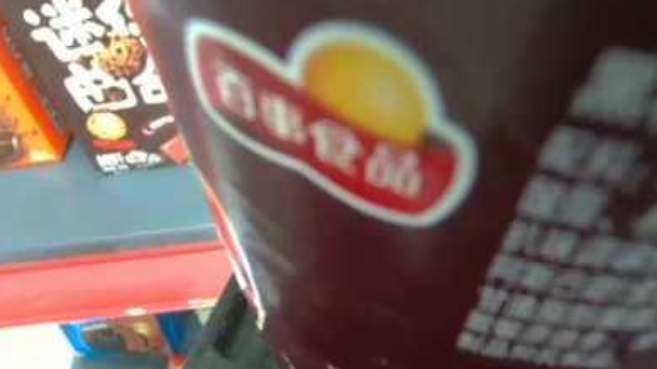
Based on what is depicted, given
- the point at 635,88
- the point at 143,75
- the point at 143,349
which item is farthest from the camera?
the point at 143,349

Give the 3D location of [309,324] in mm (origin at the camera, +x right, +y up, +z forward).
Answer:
(-2, -13, 51)

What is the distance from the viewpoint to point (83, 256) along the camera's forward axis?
322 mm

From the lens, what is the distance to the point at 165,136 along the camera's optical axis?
0.338 metres

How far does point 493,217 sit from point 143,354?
729mm

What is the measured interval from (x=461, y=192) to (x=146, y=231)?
1.026ft

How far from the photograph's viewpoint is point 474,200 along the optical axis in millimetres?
35

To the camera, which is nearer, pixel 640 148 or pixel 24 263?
pixel 640 148

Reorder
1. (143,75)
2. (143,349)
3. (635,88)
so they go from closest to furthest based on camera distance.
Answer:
(635,88) → (143,75) → (143,349)

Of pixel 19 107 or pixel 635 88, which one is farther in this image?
pixel 19 107

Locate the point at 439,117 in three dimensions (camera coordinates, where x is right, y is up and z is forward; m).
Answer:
(0.006, 0.004, 0.032)

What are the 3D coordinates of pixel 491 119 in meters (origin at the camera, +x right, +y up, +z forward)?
(0.009, 0.004, 0.031)

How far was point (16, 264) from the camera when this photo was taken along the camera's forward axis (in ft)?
1.052

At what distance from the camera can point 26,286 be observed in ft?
1.062

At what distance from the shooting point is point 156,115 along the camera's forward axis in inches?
12.83

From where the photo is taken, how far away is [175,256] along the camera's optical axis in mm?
321

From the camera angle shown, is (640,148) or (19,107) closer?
(640,148)

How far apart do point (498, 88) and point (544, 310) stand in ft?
0.062

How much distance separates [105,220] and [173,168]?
0.051 m

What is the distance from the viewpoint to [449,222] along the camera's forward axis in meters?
0.036

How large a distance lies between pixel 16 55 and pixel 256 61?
0.346m

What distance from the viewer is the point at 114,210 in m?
0.338

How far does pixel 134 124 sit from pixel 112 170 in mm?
42
